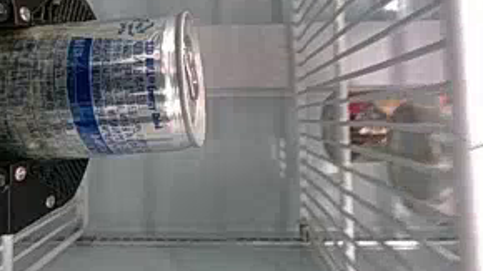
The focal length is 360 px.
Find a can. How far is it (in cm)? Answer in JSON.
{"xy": [82, 88], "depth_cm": 12.2}
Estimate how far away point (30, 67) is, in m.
0.127
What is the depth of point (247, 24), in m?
0.493
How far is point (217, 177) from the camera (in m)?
0.482
